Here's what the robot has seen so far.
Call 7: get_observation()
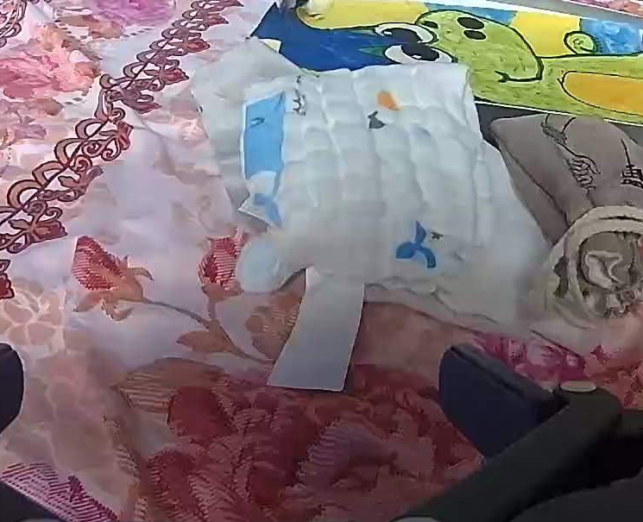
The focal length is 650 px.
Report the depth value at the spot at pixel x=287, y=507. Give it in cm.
20.7
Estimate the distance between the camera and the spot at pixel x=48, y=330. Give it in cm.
25.0
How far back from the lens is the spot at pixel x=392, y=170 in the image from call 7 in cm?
28.7
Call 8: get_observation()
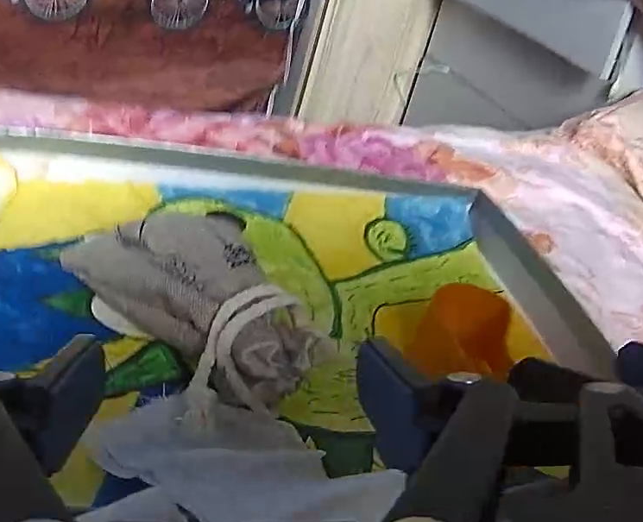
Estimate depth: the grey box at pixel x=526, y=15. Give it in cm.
86.6
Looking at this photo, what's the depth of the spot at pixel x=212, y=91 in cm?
101.8
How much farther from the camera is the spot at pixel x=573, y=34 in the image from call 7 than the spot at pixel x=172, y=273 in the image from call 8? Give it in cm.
25.9
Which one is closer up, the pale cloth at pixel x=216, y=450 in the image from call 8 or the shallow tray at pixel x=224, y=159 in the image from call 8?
pale cloth
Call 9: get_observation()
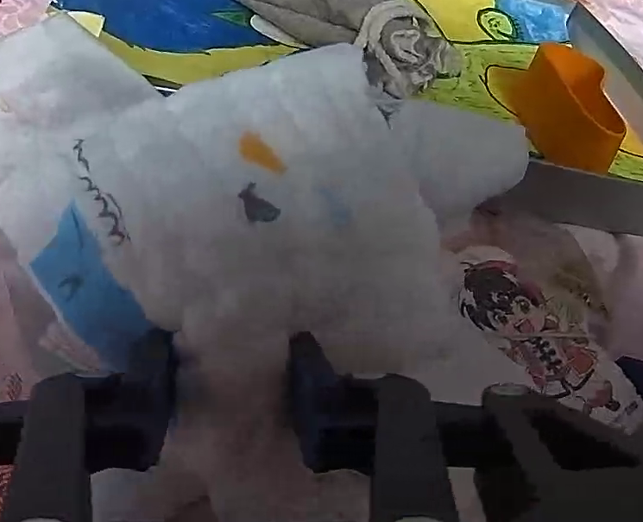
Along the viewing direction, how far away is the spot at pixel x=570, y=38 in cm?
47.1
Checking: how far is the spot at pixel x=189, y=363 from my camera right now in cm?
12.6
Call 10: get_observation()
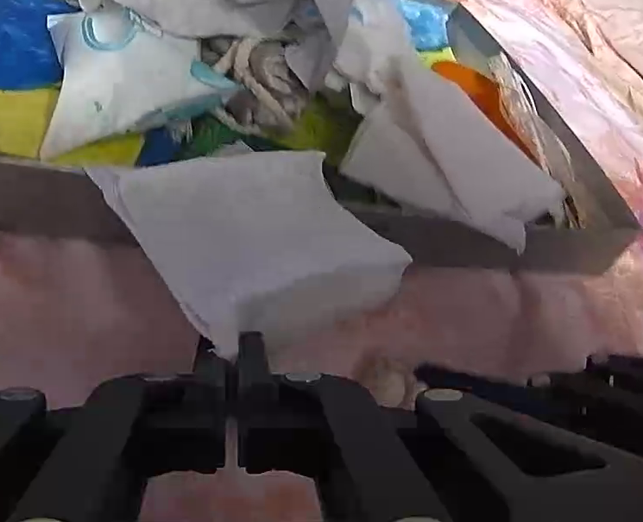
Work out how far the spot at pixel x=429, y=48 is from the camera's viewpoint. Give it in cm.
45.0
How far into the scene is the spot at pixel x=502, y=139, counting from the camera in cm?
28.6
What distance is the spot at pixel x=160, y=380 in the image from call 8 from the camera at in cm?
27.6
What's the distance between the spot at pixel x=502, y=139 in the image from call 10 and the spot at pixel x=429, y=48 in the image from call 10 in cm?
19.1
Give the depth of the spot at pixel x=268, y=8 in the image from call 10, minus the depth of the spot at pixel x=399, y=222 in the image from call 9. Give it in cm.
10.0
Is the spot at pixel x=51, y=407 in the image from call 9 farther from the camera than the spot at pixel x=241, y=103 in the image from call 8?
no
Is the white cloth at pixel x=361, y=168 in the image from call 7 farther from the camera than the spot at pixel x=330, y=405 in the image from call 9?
yes
